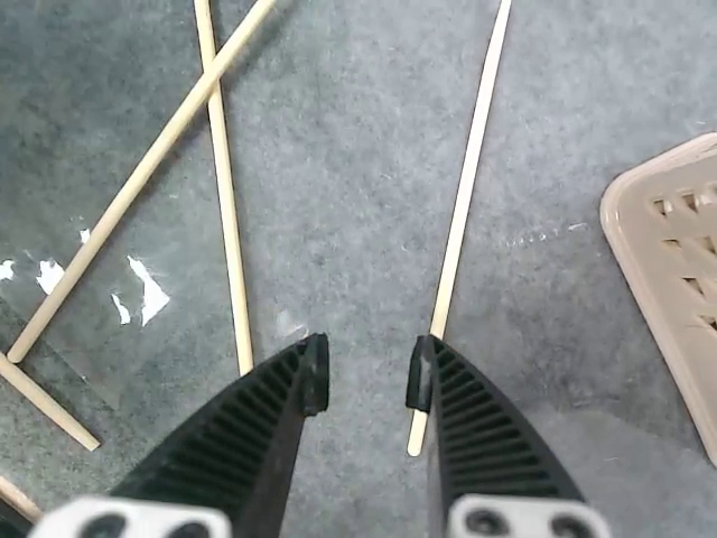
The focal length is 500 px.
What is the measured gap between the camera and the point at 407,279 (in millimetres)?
213

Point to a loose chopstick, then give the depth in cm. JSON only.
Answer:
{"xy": [462, 214], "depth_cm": 21.4}

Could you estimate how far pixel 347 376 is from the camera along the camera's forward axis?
211 mm

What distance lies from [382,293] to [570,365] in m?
0.087

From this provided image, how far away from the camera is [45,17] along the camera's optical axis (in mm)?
200

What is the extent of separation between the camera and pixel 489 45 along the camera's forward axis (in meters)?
0.215

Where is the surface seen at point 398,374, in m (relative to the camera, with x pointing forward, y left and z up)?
(0.212, -0.012, -0.044)

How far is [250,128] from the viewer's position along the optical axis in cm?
20.7

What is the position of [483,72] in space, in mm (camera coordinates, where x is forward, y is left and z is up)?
(214, -48, 83)

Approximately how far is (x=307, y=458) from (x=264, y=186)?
0.114 metres

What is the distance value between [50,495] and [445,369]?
0.592 ft

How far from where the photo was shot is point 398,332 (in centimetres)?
21.2

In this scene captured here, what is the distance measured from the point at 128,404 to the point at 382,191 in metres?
0.135

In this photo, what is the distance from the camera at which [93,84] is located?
20.2cm

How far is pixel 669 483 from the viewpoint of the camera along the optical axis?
22.2 centimetres
